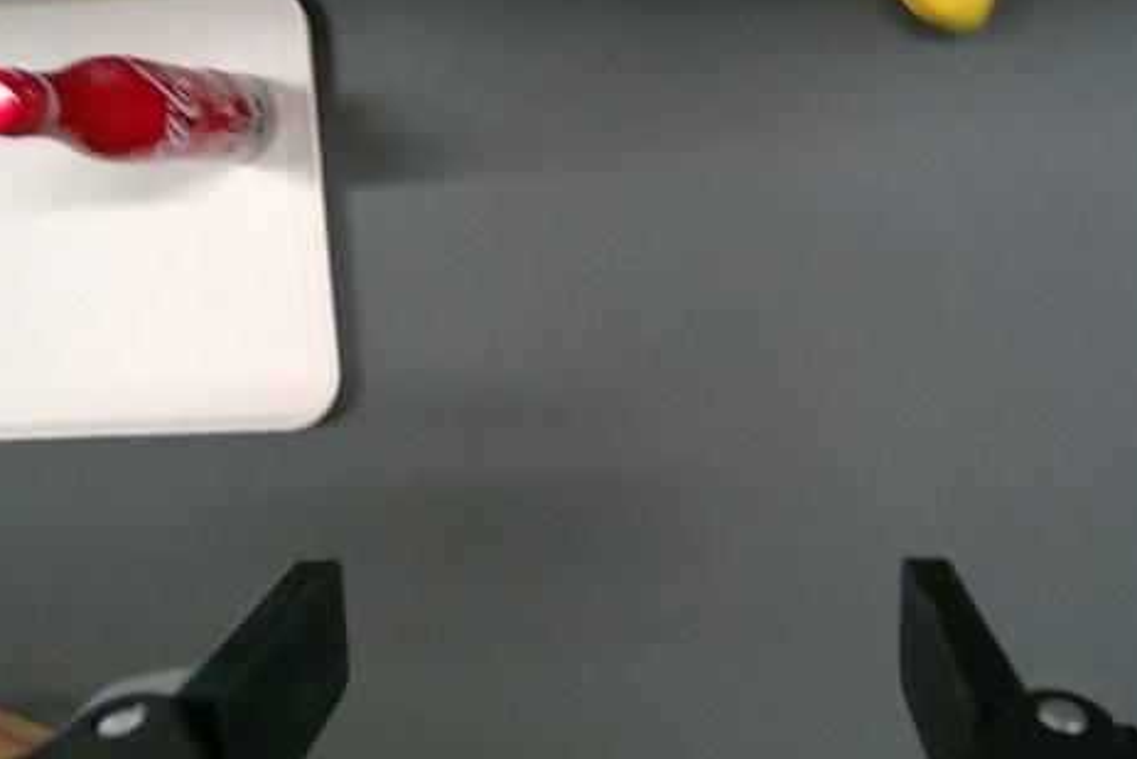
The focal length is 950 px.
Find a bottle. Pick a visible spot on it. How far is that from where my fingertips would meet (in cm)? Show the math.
Where the fingertips would meet: pixel (613, 576), depth ≈ 15.5 cm
Bottle: pixel (124, 109), depth ≈ 43.3 cm
Forward = object depth − fingertip depth = 43.3 − 15.5 = 27.8 cm
Right of the fingertips ≈ -24.3 cm
Down from the fingertips ≈ -11.9 cm
Distance = √(forward² + right² + down²) = √(27.8² + (-24.3)² + (-11.9)²) = 38.8 cm
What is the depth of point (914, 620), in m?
0.128
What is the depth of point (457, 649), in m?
0.582
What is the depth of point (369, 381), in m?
0.569
